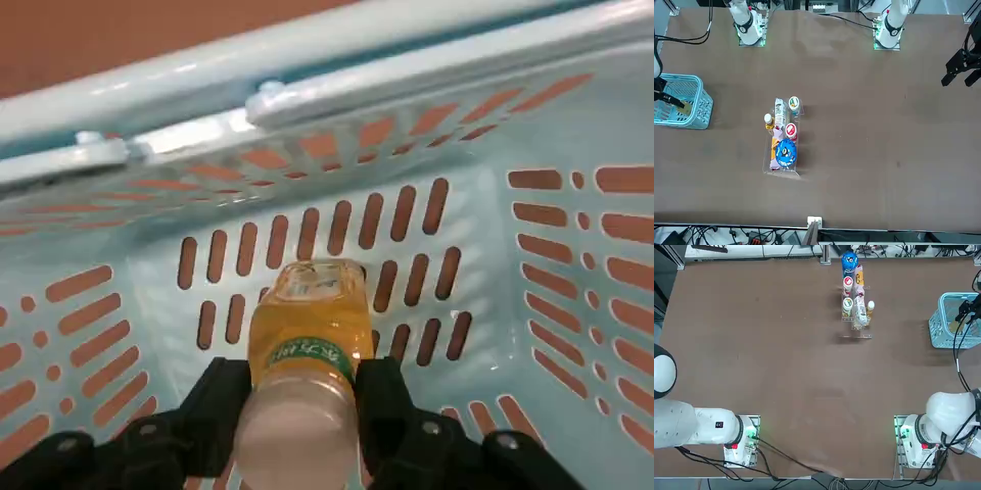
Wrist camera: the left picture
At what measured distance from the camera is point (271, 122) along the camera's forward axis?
9.2 centimetres

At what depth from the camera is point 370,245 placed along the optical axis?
0.888ft

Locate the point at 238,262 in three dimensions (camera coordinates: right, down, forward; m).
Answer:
(-0.064, 0.010, 0.276)

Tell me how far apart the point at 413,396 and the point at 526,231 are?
0.140 meters

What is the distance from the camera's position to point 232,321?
284 millimetres

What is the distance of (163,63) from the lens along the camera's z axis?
0.275 ft

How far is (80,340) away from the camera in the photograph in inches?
8.80

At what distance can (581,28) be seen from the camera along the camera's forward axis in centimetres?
8.1

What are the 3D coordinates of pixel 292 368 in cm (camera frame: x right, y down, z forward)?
(-1.3, 4.2, 13.7)

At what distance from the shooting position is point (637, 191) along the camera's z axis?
146 mm

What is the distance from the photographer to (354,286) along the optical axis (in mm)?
222

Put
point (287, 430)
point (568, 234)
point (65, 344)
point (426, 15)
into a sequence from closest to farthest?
point (426, 15)
point (287, 430)
point (568, 234)
point (65, 344)

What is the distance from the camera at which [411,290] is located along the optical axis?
276mm

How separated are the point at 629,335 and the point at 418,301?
0.127 meters

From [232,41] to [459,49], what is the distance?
1.87 inches

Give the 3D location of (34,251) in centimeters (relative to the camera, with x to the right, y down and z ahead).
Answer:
(-15.0, 0.1, 19.9)

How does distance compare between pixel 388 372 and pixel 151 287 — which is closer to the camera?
pixel 388 372

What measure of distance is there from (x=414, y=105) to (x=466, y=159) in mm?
170

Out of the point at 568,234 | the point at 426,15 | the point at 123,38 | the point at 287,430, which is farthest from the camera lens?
the point at 123,38

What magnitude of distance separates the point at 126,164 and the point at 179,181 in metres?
0.040

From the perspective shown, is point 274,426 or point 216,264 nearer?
point 274,426

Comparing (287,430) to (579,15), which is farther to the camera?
(287,430)

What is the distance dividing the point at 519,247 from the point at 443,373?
4.20 inches
